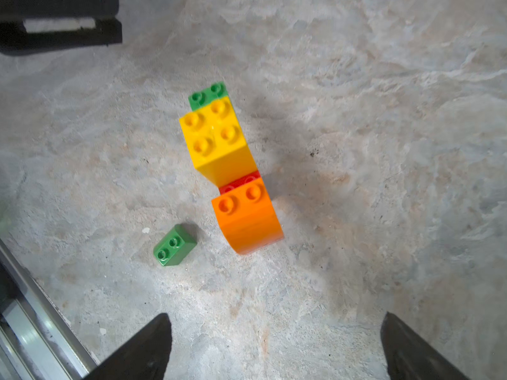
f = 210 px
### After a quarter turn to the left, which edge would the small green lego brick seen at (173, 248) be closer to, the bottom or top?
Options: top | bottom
bottom

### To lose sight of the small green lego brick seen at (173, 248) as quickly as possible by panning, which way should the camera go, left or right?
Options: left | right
right

